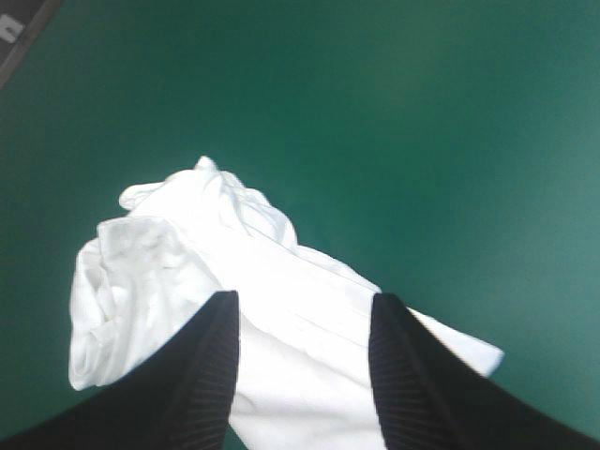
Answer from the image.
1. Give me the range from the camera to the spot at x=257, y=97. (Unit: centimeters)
41.4 cm
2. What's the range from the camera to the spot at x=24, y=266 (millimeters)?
485 mm
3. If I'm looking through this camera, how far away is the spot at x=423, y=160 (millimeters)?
329 mm
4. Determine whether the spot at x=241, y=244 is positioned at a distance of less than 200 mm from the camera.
no
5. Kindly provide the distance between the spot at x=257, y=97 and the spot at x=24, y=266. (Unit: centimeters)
30.3 cm
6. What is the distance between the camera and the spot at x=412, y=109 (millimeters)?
343 mm
